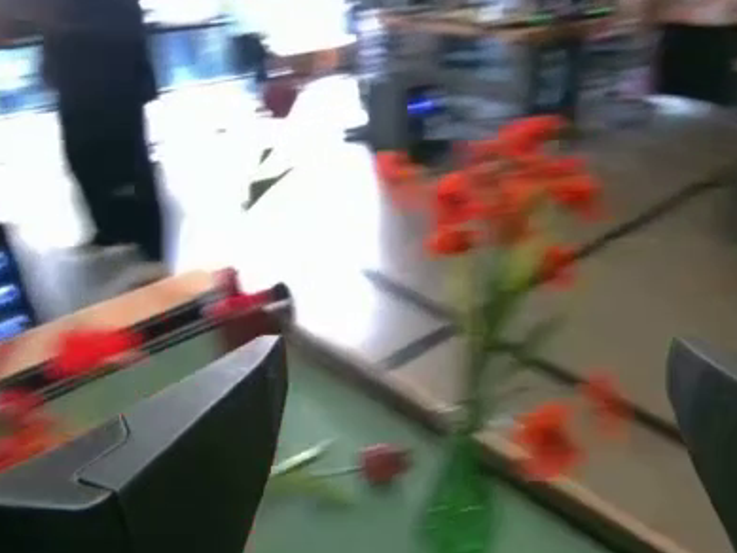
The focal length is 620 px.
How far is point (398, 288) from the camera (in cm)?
256.3
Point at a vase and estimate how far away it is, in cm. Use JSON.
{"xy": [461, 508], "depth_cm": 47.2}
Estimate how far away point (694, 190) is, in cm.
349.4
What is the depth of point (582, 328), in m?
2.30
